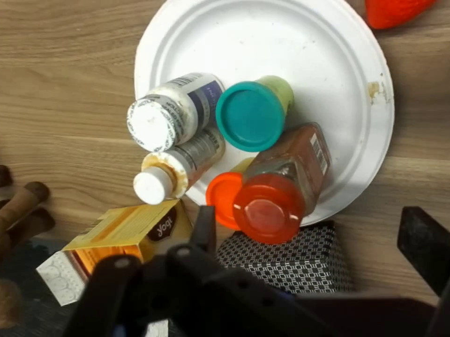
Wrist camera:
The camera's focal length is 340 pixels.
Input: With the camera turning rightward, would whatever is at the centre of the current view leave the shot later or earlier than the white plate at 322,56?
A. earlier
B. later
Output: A
Input: The white plate at 322,56 lands on which side, left or right, if the image is flipped top-to-bottom?
A. left
B. right
Output: B
Input: If the white pill bottle at 176,105 were moved to the other side of the brown red-lidded spice jar at 303,159, which way would it travel in the picture, left or right?
A. left
B. right
Output: B
